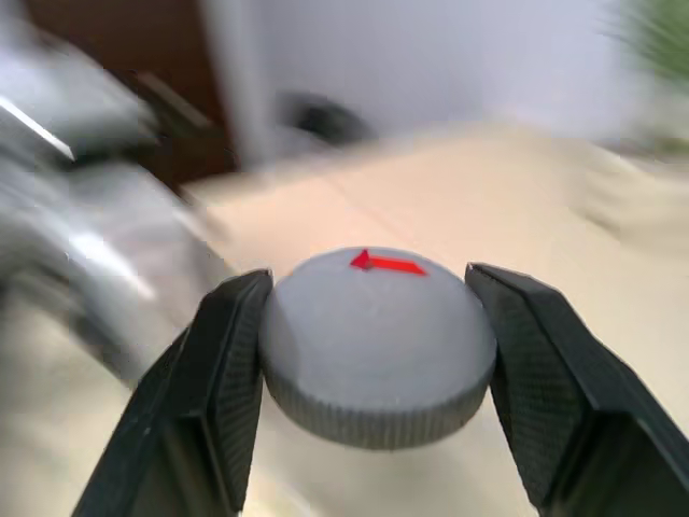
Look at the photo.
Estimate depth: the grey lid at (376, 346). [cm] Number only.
8.0

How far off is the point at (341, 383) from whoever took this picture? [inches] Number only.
2.9

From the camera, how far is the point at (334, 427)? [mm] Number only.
71

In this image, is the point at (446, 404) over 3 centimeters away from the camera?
yes

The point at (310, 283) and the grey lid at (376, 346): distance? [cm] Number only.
2.4

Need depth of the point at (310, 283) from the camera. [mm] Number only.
96

